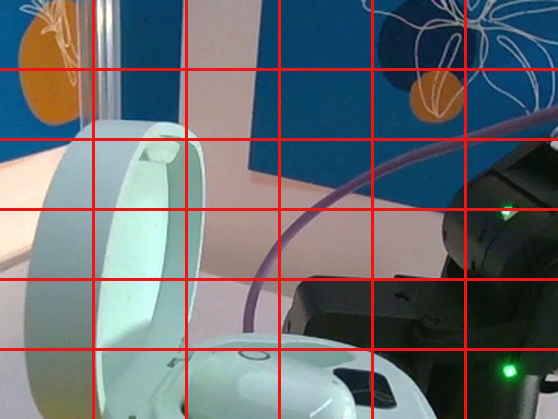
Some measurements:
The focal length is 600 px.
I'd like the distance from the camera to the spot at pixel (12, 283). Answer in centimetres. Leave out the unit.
71.5
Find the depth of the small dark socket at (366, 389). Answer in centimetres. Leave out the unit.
8.3
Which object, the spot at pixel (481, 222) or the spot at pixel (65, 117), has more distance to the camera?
spot at pixel (65, 117)
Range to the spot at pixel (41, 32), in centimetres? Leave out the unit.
75.8
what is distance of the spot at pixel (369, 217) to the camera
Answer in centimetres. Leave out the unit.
75.5
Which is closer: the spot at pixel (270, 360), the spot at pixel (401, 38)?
spot at pixel (270, 360)
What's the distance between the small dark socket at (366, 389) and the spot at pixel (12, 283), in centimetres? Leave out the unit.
71.6
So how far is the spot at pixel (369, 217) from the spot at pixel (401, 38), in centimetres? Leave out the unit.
21.7
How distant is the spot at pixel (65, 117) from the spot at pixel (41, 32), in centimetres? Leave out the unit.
11.8
